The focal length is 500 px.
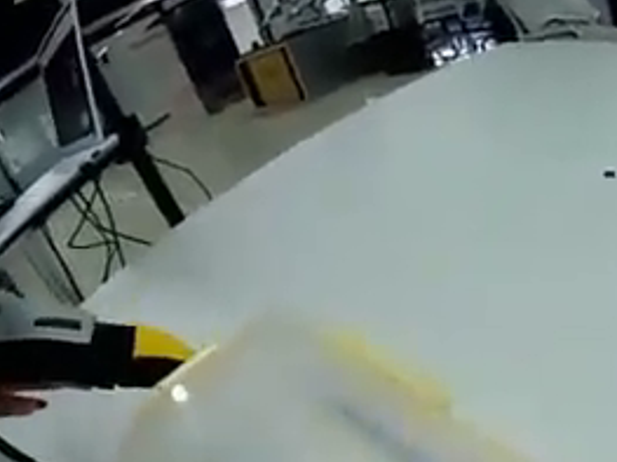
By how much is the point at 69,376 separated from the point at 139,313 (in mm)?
269

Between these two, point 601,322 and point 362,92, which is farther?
point 362,92

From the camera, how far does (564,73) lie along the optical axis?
26.85 inches

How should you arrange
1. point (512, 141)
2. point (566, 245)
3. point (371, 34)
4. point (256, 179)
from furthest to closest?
point (371, 34) → point (256, 179) → point (512, 141) → point (566, 245)

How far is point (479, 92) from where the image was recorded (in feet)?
2.297

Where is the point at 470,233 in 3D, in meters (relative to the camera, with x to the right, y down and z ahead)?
(0.122, -0.001, 0.362)

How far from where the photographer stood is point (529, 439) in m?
0.192

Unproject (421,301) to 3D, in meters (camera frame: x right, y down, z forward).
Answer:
(0.073, 0.045, 0.312)

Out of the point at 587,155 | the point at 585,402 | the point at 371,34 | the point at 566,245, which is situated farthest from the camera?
the point at 371,34

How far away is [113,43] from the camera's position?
5.598m

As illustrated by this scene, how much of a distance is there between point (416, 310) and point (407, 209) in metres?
0.147

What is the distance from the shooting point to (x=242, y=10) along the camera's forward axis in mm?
6031

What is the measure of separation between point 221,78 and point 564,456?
20.791 feet

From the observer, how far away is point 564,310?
253 mm

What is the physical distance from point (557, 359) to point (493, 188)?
0.711 feet

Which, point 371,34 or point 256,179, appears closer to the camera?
point 256,179

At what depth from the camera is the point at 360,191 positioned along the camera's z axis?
0.514 meters

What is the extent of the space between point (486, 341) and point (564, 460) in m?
0.091

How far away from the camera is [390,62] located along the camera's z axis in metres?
4.916

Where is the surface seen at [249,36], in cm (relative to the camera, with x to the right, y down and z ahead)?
(-82.2, -256.3, 606.1)

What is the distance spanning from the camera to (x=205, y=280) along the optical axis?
1.576 ft

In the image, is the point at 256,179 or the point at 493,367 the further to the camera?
the point at 256,179

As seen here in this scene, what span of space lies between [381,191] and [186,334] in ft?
0.761
